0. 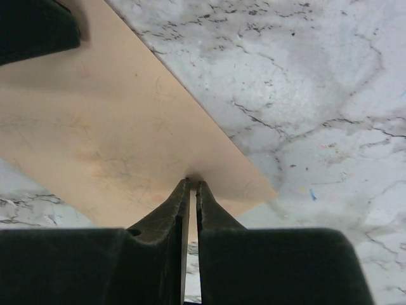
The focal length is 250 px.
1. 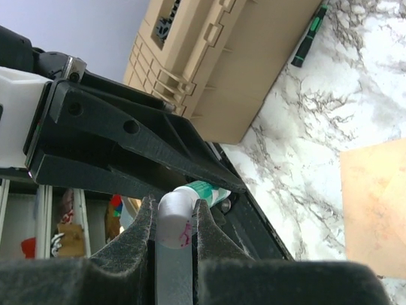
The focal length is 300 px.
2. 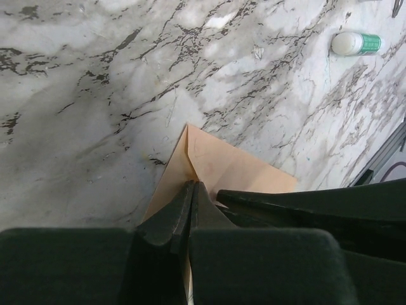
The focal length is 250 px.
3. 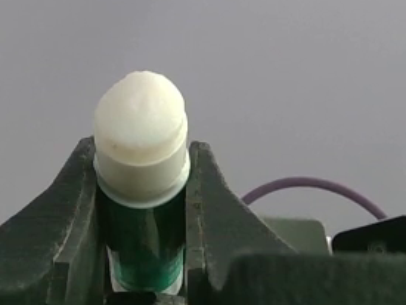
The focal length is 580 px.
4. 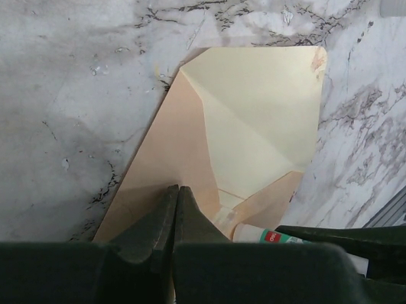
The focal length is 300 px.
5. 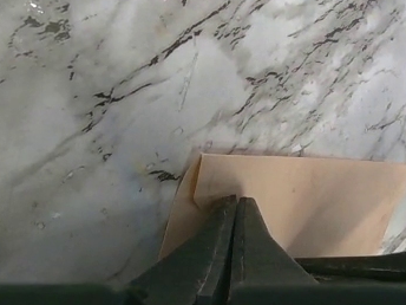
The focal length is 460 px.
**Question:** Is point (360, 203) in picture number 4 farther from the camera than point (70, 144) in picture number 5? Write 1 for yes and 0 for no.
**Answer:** 1

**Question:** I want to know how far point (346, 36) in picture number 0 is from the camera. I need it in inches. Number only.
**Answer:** 4.3

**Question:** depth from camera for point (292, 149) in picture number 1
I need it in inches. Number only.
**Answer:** 19.6

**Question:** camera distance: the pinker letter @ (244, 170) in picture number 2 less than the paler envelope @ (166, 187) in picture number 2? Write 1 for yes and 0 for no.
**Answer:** 0

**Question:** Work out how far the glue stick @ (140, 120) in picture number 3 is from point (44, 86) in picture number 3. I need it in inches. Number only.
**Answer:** 25.0

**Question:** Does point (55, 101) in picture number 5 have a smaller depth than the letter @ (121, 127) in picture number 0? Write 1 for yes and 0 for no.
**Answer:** 1

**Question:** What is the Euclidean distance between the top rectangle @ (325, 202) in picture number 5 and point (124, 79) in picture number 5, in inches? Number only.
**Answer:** 4.6

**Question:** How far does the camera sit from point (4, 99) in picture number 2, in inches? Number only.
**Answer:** 3.1

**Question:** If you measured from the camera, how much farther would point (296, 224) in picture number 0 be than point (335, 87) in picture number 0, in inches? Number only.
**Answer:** 2.0

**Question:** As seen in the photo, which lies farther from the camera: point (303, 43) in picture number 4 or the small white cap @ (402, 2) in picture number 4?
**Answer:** small white cap @ (402, 2) in picture number 4

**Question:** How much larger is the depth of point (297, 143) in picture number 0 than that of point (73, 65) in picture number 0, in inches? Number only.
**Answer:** 0.8

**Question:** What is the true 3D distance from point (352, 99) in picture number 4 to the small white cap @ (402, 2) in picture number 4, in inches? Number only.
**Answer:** 3.2

